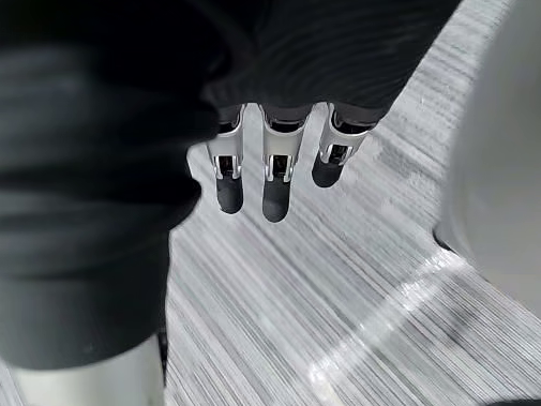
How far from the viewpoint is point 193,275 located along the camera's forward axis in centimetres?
71.3

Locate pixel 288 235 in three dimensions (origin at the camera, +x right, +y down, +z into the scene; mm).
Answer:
(36, 64, 624)

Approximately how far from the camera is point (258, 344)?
0.61m

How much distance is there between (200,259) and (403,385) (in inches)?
17.82

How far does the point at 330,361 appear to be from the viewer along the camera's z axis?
0.55 metres

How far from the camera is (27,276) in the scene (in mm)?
44

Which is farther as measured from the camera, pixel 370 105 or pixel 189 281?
pixel 189 281

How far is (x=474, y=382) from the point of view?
45.5 centimetres

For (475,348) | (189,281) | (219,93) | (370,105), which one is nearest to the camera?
(219,93)

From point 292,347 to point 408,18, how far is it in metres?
0.60

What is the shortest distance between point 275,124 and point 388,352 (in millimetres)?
507

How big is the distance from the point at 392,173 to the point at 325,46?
1.740ft

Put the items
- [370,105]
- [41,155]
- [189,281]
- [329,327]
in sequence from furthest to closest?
[189,281]
[329,327]
[370,105]
[41,155]

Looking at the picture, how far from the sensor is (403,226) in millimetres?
537

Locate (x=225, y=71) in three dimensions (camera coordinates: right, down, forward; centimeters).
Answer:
(-0.9, -2.5, 6.3)

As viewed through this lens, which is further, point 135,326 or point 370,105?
point 370,105

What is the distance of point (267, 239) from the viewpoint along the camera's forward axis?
0.64 metres

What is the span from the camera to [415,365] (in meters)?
0.49

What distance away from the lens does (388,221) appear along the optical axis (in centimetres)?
54.9

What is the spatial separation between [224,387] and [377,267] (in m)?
0.39

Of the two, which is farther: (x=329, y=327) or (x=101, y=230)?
(x=329, y=327)

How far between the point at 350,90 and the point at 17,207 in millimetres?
75

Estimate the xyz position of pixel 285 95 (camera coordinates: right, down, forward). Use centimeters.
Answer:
(0.4, -2.6, 8.2)
